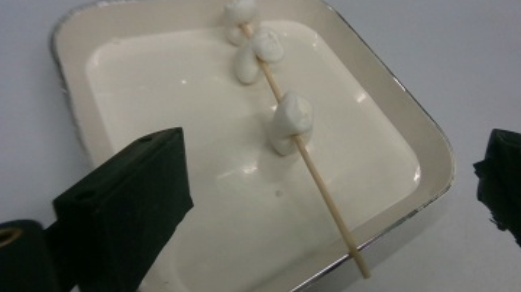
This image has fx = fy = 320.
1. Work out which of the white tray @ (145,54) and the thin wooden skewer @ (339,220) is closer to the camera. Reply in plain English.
Looking at the white tray @ (145,54) and the thin wooden skewer @ (339,220), what sits nearer the lens is the thin wooden skewer.
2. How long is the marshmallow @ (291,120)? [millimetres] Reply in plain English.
Based on the photo, the length of the marshmallow @ (291,120) is estimated at 27mm.
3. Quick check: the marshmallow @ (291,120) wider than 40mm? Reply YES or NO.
NO.
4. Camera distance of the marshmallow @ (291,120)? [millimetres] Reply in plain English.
In this image, the depth of the marshmallow @ (291,120) is roughly 131mm.
